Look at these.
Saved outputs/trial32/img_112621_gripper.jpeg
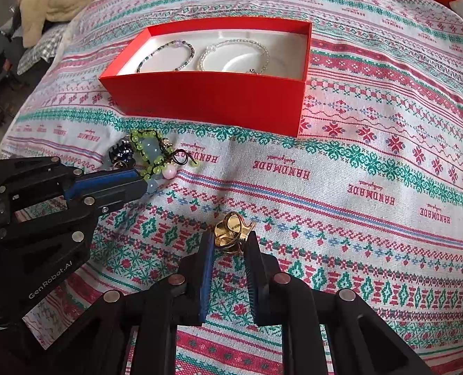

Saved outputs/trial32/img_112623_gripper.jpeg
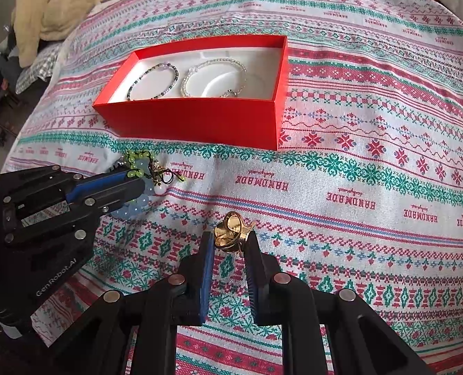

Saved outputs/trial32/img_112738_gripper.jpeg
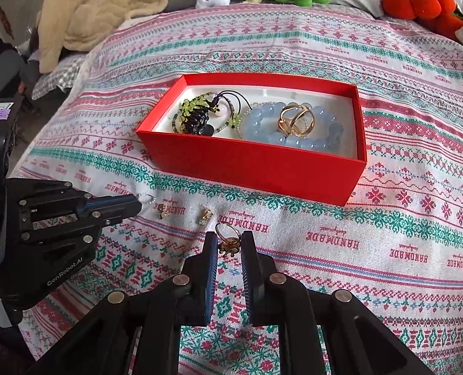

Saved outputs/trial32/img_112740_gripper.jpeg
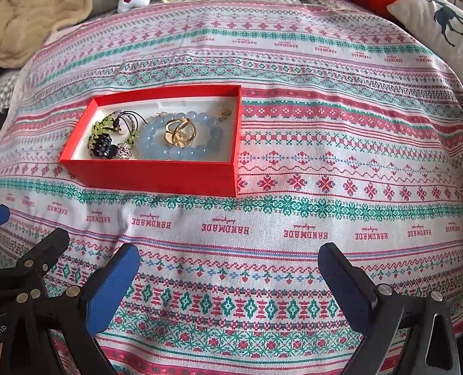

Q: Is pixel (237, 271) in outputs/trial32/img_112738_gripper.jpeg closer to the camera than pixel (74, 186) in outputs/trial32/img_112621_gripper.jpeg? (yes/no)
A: No.
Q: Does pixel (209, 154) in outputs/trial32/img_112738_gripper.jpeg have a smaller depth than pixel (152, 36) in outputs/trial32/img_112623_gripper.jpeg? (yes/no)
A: Yes.
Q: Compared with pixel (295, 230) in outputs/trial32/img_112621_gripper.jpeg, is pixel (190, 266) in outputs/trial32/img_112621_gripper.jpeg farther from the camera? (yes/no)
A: No.
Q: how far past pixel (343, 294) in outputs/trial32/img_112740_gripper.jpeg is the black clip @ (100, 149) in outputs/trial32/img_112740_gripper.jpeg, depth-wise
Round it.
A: 10 centimeters.
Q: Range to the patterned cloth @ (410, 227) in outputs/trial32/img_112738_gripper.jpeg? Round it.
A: 13 centimeters.
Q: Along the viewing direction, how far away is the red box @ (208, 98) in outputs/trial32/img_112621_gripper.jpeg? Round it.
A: 15 centimeters.
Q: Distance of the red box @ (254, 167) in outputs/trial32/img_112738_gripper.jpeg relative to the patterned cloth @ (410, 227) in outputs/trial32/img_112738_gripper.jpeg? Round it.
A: 14 centimeters.
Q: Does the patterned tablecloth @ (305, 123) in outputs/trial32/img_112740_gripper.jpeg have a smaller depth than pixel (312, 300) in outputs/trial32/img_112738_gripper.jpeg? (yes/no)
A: No.
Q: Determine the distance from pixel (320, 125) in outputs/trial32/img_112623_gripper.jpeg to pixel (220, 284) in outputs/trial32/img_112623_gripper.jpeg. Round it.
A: 16 centimeters.
